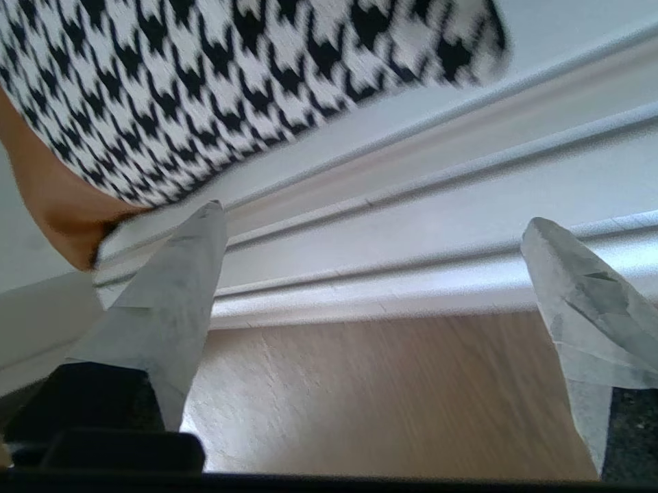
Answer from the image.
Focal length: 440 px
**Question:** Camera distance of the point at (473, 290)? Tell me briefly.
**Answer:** From the viewpoint of this photo, the point at (473, 290) is 22.9 centimeters away.

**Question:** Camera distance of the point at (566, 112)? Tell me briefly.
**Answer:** From the viewpoint of this photo, the point at (566, 112) is 17.4 centimeters away.

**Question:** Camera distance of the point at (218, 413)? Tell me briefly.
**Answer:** From the viewpoint of this photo, the point at (218, 413) is 60.7 centimeters away.

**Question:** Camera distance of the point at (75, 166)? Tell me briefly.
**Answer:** From the viewpoint of this photo, the point at (75, 166) is 26.2 centimeters away.

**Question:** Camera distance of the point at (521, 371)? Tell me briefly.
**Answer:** From the viewpoint of this photo, the point at (521, 371) is 29.4 centimeters away.

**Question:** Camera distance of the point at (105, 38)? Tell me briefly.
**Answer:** From the viewpoint of this photo, the point at (105, 38) is 19.6 centimeters away.

